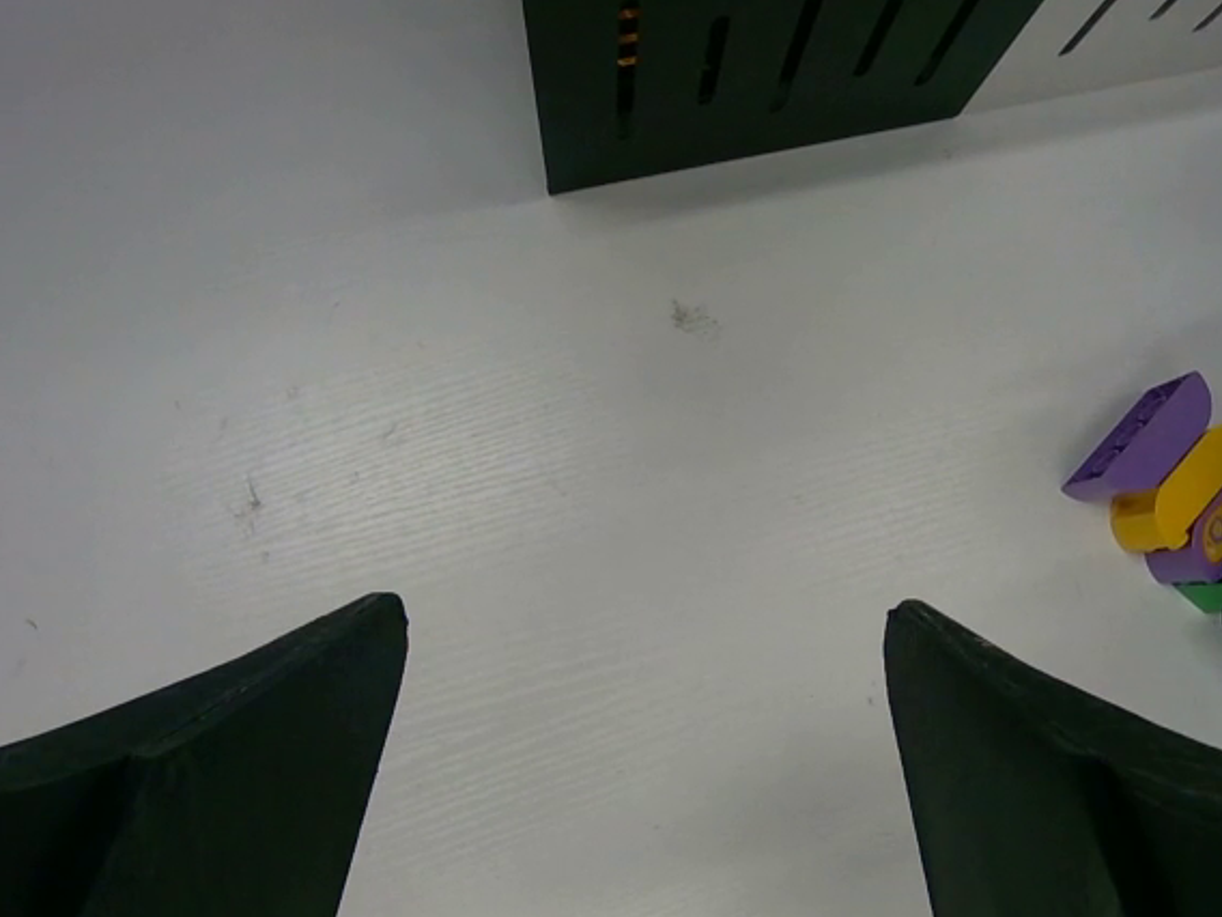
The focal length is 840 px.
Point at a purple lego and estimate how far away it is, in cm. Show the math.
Position in the image: (1139, 453)
Edge pixels: (1097, 501), (1203, 379)
Span in pixels = sqrt((1203 - 1097)**2 + (501 - 379)**2) = 162 px
Physical span ~ 6.4 cm
Distance from the camera = focal length * physical span / span in pixels = 840 * 6.4 / 162 = 33.2 cm
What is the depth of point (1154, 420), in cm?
33.5
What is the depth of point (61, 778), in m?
0.069
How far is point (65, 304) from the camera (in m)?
0.339
